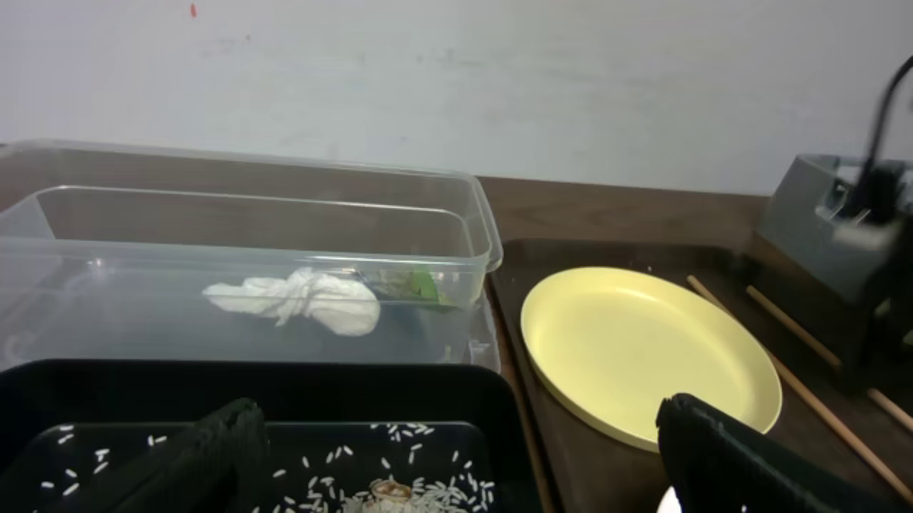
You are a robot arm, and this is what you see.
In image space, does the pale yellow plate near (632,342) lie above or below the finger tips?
above
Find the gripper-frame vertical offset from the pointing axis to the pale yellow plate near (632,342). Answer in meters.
0.150 down
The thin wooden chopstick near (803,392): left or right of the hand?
right
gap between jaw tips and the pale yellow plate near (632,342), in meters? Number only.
0.305
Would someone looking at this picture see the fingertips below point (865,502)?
no
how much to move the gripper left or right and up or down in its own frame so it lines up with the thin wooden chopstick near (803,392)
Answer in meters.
0.254 to the right, then 0.166 down
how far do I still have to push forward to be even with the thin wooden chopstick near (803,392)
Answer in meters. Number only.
0.189
